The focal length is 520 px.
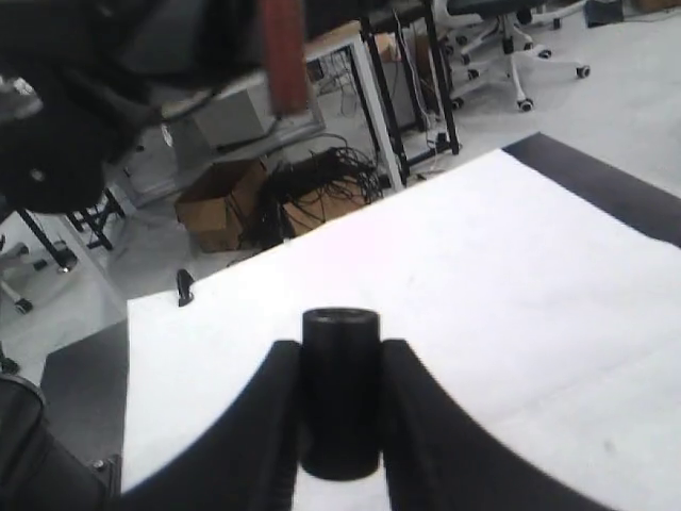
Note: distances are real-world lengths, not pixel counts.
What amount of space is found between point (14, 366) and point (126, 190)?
120.1 centimetres

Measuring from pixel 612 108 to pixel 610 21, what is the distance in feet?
3.579

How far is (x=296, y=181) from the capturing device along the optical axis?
2148 millimetres

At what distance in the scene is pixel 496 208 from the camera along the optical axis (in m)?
0.690

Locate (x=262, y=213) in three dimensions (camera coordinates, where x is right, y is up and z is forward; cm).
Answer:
(-33.6, 7.9, 218.1)

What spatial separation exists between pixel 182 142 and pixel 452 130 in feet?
6.365

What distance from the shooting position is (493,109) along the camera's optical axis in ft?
8.336

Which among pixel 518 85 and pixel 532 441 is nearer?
pixel 532 441

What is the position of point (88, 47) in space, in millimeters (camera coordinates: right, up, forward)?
(-76, 56, 158)

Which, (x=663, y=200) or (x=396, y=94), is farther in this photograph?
(x=396, y=94)

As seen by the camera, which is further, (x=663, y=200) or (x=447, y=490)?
(x=663, y=200)

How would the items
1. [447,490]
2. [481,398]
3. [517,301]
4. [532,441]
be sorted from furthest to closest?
[517,301]
[481,398]
[532,441]
[447,490]

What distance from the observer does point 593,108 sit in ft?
7.354

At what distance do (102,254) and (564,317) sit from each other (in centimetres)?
252.1

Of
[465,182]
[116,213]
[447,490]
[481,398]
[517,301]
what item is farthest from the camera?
[116,213]

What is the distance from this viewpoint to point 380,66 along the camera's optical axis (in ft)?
6.745

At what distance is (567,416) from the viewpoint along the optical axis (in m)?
0.429

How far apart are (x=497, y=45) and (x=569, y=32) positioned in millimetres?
473

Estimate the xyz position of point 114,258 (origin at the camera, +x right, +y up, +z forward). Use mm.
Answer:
(-1102, -125, 2529)

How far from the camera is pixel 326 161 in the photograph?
2223 mm

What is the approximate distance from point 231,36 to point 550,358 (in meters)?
0.433

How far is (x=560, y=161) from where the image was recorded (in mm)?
738

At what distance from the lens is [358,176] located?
2129 millimetres
